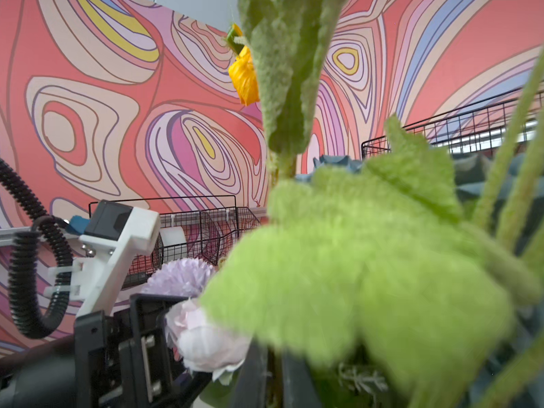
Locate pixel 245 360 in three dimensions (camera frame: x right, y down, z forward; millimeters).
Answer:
(-8, 46, 72)

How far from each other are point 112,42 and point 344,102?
24.19 inches

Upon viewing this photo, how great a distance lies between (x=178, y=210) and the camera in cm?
63.7

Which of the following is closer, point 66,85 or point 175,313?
point 175,313

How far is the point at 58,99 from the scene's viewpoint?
20.06 inches

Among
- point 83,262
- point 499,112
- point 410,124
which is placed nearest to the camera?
point 83,262

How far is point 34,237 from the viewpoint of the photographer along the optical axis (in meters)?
0.13

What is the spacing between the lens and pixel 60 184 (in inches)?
19.75

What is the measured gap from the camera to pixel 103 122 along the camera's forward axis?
1.816 feet

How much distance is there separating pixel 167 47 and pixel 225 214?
0.47 meters

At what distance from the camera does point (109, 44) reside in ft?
1.87

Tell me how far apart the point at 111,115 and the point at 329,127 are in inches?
22.64

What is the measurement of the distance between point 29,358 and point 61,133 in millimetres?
543

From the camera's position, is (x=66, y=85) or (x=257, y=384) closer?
(x=257, y=384)

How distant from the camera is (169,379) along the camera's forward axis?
4.78 inches

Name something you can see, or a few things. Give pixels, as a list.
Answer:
- blurred leaf (357, 289)
- stem (281, 165)

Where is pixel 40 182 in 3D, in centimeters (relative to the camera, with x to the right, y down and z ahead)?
(-48.4, -4.3, 48.5)

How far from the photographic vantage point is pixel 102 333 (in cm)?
13.0
